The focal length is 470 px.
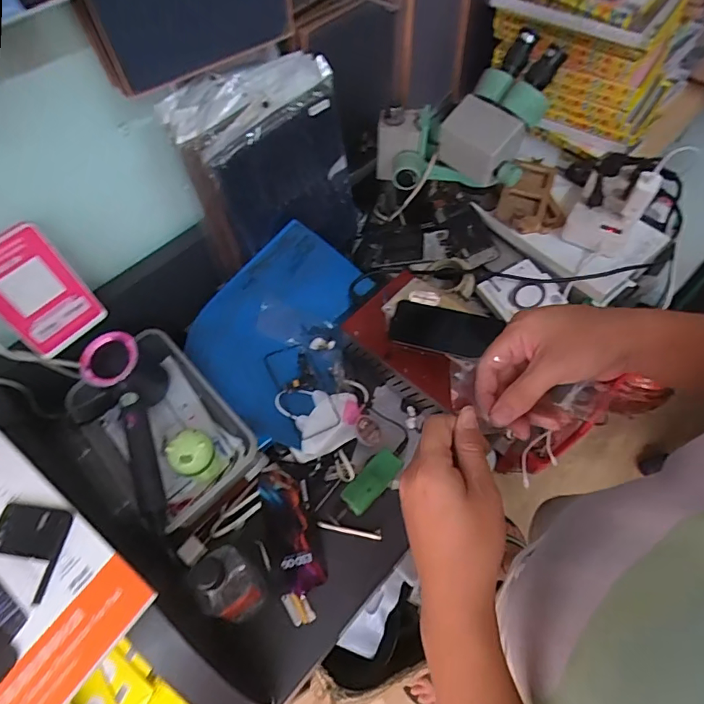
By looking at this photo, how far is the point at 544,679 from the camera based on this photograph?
323 mm

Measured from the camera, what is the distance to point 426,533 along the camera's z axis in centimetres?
34.6

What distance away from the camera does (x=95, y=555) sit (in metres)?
0.43

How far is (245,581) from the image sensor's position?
609 millimetres

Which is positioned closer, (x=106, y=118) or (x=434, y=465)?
(x=434, y=465)

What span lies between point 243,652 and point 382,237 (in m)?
0.70

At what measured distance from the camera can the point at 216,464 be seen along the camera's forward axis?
617 mm

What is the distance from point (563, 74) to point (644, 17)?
146mm

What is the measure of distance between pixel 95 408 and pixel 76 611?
309 millimetres

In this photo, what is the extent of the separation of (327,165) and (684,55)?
845 mm

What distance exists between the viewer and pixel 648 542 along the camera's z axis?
28.6 centimetres

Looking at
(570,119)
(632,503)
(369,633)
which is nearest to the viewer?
(632,503)

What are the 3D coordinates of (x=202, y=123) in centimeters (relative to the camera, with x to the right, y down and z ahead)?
(-18.4, -28.1, 56.1)

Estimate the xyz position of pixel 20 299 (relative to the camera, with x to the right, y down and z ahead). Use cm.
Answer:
(-40.0, -6.3, 55.1)

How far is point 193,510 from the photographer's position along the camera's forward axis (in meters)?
0.60

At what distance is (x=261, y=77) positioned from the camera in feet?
1.98

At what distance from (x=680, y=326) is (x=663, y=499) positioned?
0.501 feet

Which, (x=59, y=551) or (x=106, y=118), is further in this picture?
(x=106, y=118)

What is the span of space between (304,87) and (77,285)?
393 millimetres

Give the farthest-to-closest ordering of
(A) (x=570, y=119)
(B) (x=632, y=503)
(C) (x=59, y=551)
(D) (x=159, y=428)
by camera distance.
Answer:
(A) (x=570, y=119), (D) (x=159, y=428), (C) (x=59, y=551), (B) (x=632, y=503)

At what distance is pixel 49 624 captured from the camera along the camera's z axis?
15.95 inches

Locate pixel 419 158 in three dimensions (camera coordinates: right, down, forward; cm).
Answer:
(11.6, -33.4, 80.3)

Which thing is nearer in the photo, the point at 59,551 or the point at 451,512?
the point at 451,512
